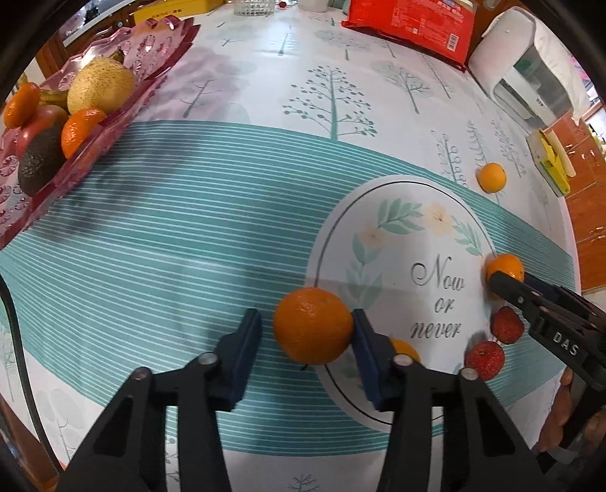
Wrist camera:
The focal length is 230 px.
- Depth estimate for the orange at (x=312, y=325), please. (in metres)
= 0.10
- Judging by depth only, is the spot at (x=302, y=116) nearer to the viewer than the spot at (x=239, y=373)? Write 1 for yes and 0 for no.
= 0
- Compare the depth of the spot at (x=474, y=234) and the spot at (x=117, y=324); which is closer to the camera?
= spot at (x=117, y=324)
- What's the camera's distance to the spot at (x=205, y=219) (metres)?
= 0.14
- Where along the depth axis is the spot at (x=202, y=228), counting from the camera (metres)?
= 0.13
